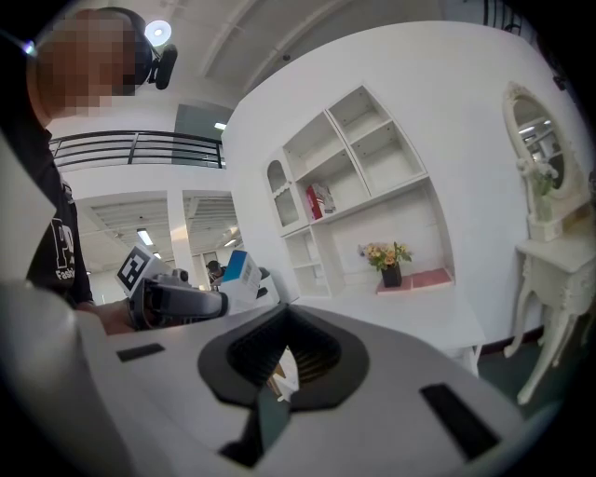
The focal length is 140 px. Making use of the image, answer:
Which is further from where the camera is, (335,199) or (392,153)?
(335,199)

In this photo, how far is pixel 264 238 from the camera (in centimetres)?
164.4

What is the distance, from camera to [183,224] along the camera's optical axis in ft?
5.060

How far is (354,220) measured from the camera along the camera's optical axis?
0.938 meters

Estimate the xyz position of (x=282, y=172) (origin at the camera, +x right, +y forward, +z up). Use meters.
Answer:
(-0.084, 1.047, 0.516)

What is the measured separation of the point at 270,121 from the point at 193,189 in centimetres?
137.6

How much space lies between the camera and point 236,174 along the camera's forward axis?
1.945 meters

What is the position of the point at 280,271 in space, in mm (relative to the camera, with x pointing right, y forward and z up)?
(-140, 1539, -369)

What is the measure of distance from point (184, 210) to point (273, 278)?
2319 millimetres

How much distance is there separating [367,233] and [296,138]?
2.754ft

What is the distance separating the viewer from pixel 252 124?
1533mm

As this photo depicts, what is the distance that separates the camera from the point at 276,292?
138.7cm

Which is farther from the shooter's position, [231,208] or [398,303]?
[231,208]

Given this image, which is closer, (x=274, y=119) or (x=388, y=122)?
(x=388, y=122)

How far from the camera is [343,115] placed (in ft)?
2.417

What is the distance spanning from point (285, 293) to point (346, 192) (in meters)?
1.227

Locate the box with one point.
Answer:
(238, 273)

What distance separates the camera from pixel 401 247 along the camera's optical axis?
539 mm
